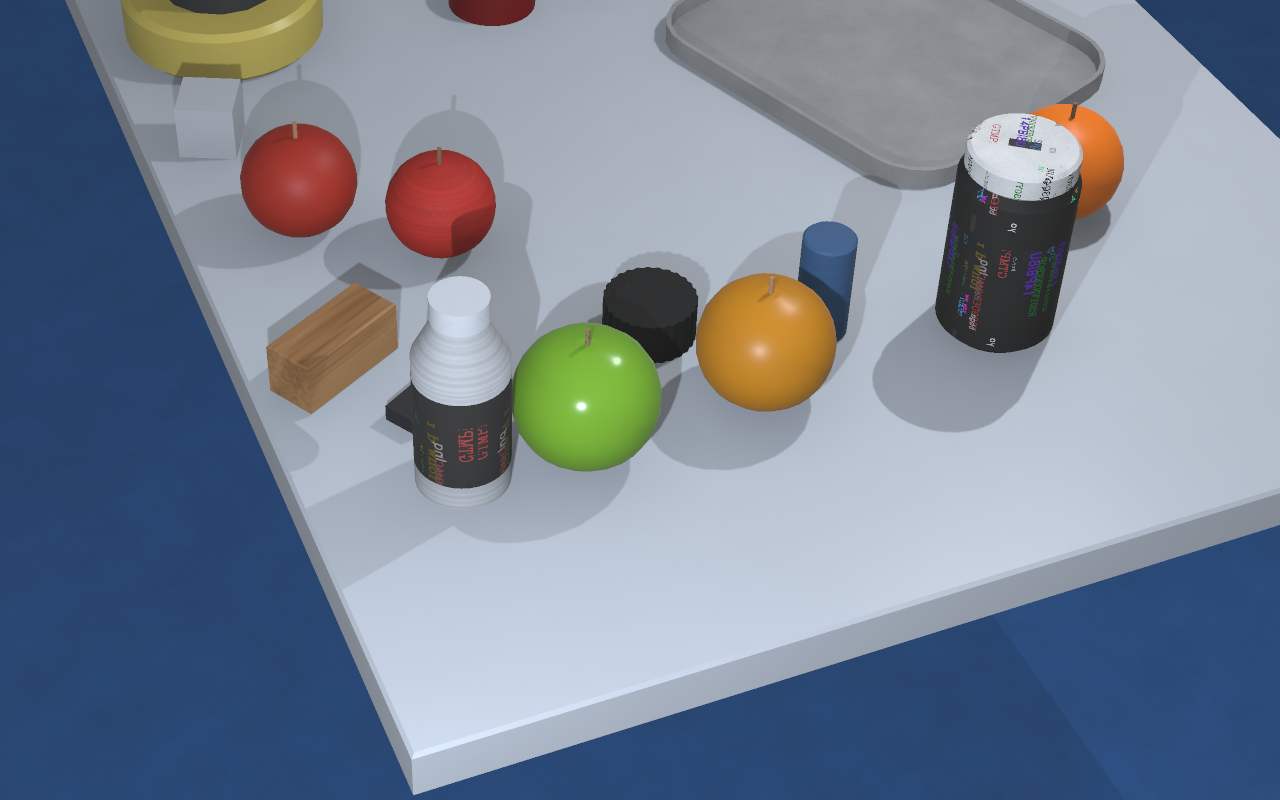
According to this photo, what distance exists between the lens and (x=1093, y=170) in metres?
1.299

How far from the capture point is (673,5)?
57.93 inches

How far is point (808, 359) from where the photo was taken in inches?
46.09

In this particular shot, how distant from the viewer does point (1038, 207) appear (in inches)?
46.48

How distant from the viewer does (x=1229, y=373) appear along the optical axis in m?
1.247

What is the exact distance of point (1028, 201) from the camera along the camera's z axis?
1.180 m

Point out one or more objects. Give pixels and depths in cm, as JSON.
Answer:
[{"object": "tray", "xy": [888, 71], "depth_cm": 144.4}, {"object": "block", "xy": [332, 347], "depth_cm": 118.7}]

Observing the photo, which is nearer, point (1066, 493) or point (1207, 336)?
point (1066, 493)

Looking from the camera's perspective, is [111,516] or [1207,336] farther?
[111,516]

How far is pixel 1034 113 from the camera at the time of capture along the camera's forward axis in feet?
4.338

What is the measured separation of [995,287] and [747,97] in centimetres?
26.9

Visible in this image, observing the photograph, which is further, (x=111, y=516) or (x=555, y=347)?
(x=111, y=516)

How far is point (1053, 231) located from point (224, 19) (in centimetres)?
53.6

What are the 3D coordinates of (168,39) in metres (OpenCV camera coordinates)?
(-0.288, -0.220, 1.394)

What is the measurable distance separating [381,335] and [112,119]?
1556mm

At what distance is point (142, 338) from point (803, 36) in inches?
44.24

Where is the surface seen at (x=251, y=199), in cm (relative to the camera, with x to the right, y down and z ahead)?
(-21.7, -11.2, 127.6)

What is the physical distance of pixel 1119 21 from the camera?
1501 mm
